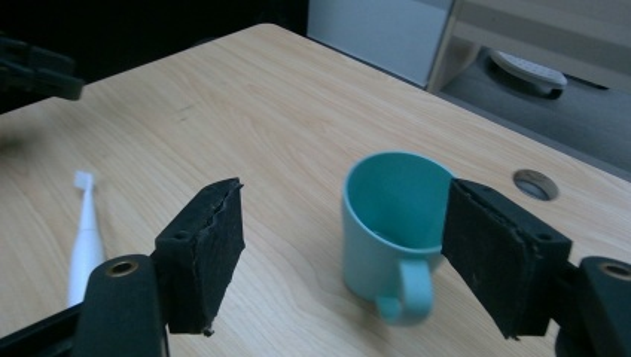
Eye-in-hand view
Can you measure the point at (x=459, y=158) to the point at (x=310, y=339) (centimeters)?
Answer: Around 27.7 cm
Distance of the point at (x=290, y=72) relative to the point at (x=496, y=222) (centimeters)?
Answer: Around 48.4 cm
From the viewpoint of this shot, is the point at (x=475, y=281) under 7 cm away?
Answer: No
